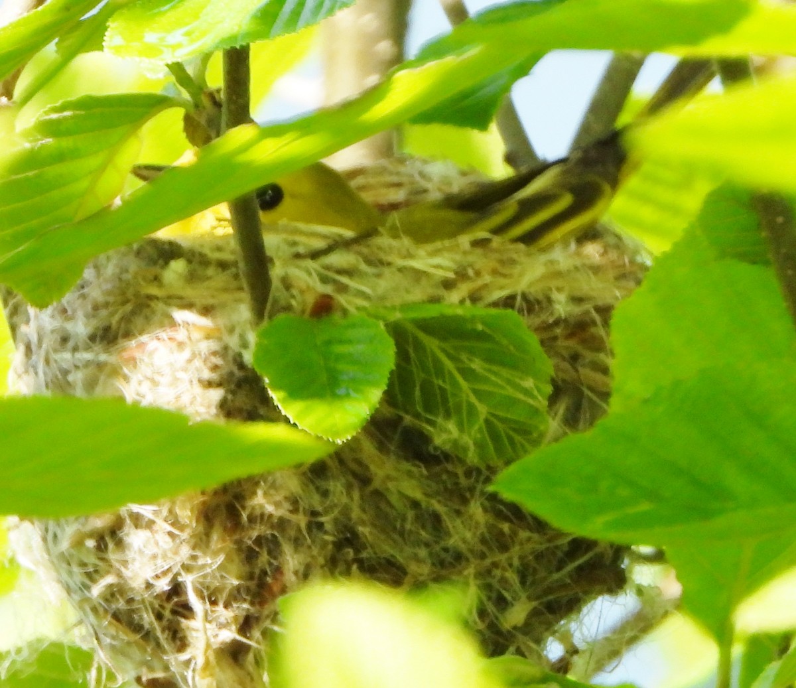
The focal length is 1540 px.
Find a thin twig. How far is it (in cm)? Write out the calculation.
Position in the image: (244, 203)
Opposite edges: (232, 48), (259, 322)
Size in the image = sqrt((259 - 232)^2 + (322 - 48)^2) = 275 px
True size: about 4.4 cm
Distance from the camera = focal length * true size / size in the image = 1540 * 4.4 / 275 = 24.6 cm
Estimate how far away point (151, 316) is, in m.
0.31
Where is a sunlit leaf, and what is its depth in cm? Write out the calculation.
Position in the image: (471, 380)
Opposite edges: (395, 313), (540, 440)
Size in the image = sqrt((540 - 395)^2 + (440 - 313)^2) = 193 px
True size: about 3.5 cm
Distance from the camera = focal length * true size / size in the image = 1540 * 3.5 / 193 = 27.9 cm
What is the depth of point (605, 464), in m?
0.17
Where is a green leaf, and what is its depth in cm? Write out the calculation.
Position in the image: (696, 322)
Opposite edges: (614, 354), (779, 289)
Size in the image = sqrt((779 - 614)^2 + (354 - 289)^2) = 177 px
True size: about 2.6 cm
Distance from the camera = focal length * true size / size in the image = 1540 * 2.6 / 177 = 22.6 cm
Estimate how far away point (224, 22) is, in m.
0.20
